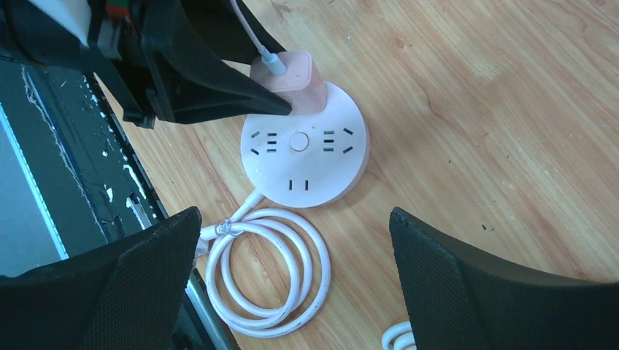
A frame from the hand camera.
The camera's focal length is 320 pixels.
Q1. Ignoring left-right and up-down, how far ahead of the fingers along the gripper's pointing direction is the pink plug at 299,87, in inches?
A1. Looks like 3.4 inches.

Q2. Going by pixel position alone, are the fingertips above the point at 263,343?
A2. Yes.

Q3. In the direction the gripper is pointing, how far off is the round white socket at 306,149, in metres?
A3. It's 0.085 metres.

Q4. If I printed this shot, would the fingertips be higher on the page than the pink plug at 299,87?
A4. No.

